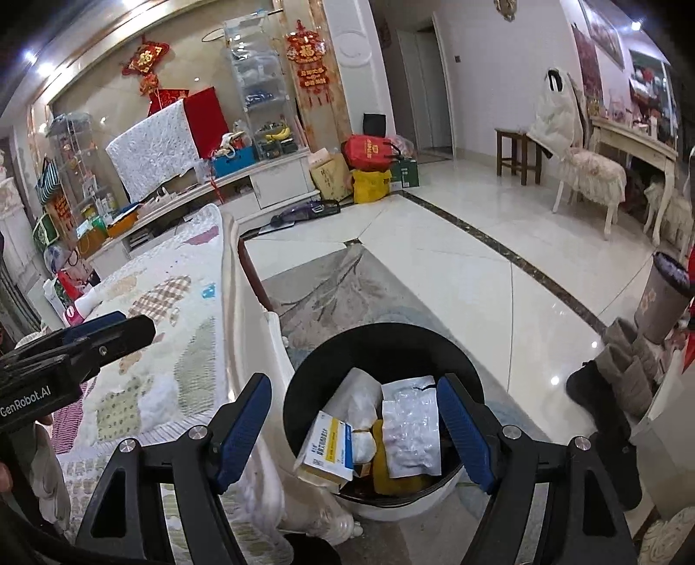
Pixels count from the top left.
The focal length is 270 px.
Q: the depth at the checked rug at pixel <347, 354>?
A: not in view
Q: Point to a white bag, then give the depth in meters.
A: <356, 396>, 0.321 metres
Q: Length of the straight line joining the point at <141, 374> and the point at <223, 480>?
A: approx. 0.242 metres
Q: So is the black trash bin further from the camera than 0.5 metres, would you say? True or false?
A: false
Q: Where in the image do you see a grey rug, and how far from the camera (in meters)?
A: <339, 283>, 1.129 metres
